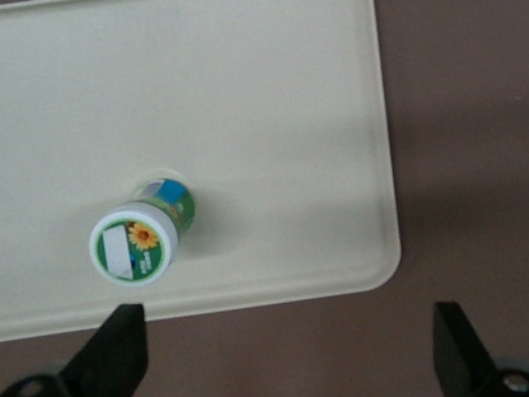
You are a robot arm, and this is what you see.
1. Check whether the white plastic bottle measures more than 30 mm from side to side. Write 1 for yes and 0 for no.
1
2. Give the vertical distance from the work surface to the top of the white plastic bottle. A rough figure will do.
91 mm
